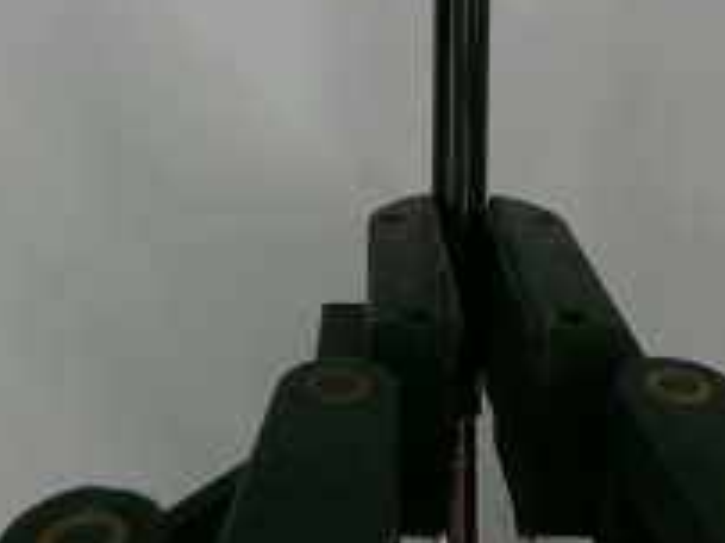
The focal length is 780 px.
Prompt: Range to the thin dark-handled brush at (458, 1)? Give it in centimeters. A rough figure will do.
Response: About 8 centimeters

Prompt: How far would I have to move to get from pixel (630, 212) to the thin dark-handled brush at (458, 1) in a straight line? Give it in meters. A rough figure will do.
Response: About 0.07 meters

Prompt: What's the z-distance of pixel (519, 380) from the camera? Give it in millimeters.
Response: About 78 millimeters

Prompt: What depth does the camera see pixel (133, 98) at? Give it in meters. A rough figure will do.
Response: About 0.15 meters

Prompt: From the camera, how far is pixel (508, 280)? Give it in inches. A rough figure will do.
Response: About 3 inches

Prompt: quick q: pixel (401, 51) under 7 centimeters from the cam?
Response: No

